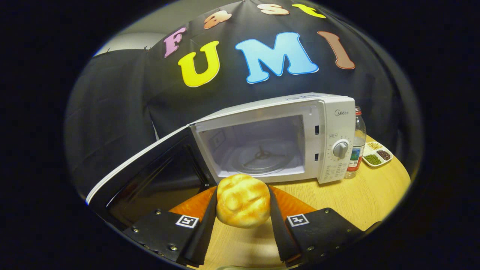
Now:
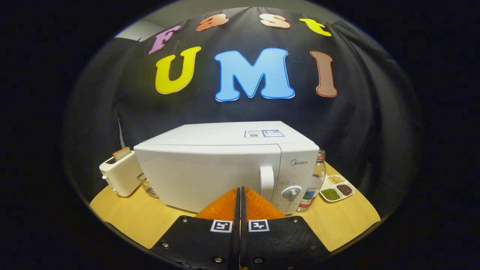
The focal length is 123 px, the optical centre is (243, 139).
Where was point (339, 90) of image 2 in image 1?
[355, 62]
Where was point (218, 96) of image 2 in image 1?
[249, 79]
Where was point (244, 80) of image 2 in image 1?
[269, 62]
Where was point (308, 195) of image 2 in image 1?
[354, 154]
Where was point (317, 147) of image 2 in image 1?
[353, 100]
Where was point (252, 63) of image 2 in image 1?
[271, 47]
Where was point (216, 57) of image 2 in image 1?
[236, 47]
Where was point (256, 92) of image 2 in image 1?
[283, 70]
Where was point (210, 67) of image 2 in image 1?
[233, 56]
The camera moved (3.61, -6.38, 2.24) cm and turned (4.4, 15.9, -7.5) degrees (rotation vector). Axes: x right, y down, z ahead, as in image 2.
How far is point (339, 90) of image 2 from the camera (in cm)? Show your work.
Same point in image 1: (355, 62)
Lens distortion: too large to triangulate
Depth ≈ 42.1 cm
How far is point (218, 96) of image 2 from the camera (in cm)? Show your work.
Same point in image 1: (249, 79)
Lens distortion: too large to triangulate
Depth ≈ 52.1 cm
